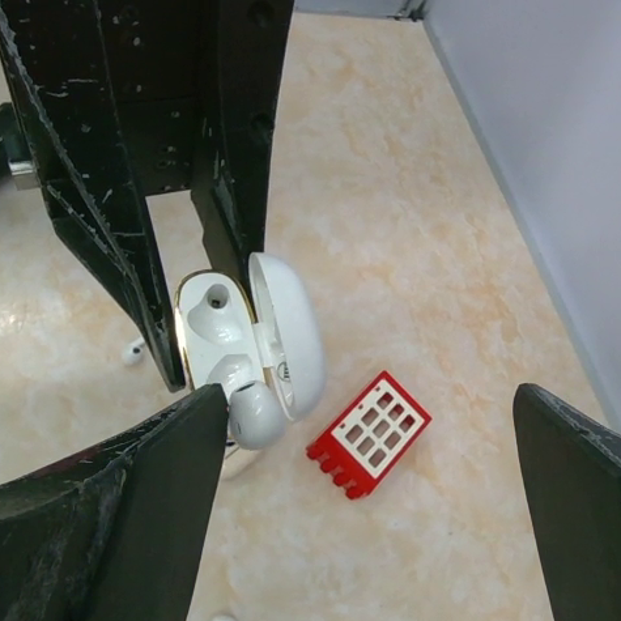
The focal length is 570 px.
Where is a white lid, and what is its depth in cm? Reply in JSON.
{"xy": [286, 332], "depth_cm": 16.2}
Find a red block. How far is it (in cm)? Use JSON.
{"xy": [368, 437], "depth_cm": 49.1}
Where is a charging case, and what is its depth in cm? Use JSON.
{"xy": [249, 345], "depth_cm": 17.5}
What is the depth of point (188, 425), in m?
0.117
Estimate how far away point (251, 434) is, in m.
0.171
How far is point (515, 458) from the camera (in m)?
0.581
